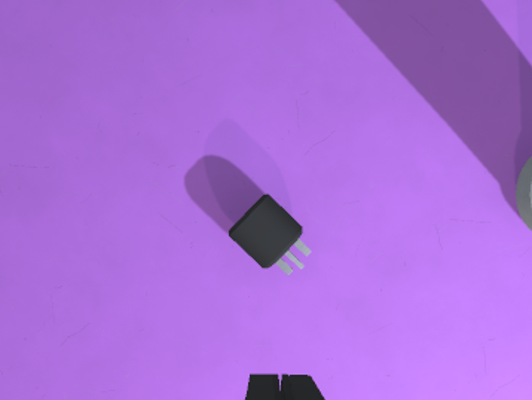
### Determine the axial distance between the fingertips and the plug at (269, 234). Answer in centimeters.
16.7 cm

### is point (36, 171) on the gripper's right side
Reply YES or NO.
NO

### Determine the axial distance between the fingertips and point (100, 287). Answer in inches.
8.1 in

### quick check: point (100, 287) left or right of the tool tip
left

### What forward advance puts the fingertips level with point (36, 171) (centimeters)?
20.7 cm

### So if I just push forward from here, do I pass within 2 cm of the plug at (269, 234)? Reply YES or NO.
NO

